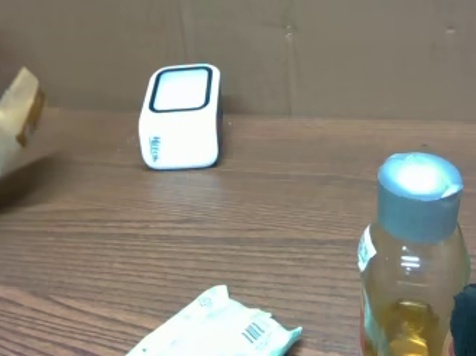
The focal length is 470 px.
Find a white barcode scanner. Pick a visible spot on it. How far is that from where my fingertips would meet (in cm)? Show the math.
Where the fingertips would meet: at (227, 306), depth: about 9.5 cm
White barcode scanner: at (183, 113), depth: about 53.1 cm
Ahead = object depth - fingertip depth = 53.1 - 9.5 = 43.6 cm
Right of the fingertips: about -5.1 cm
Down from the fingertips: about -5.8 cm
Straight-line distance = sqrt(ahead^2 + right^2 + down^2) = sqrt(43.6^2 + (-5.1)^2 + (-5.8)^2) = 44.3 cm
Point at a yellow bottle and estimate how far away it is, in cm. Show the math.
Pixel: (414, 265)
Edge pixels: (362, 274), (468, 274)
Apparent span = 468 - 362 = 106 px
Actual span: about 4.0 cm
Depth = focal length * actual span / apparent span = 470 * 4.0 / 106 = 17.7 cm
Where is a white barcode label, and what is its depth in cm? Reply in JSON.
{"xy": [253, 332], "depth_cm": 29.2}
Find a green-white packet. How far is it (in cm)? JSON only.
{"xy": [209, 353], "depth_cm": 28.0}
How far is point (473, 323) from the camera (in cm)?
8.7
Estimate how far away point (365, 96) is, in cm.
60.4
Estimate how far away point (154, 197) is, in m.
0.49
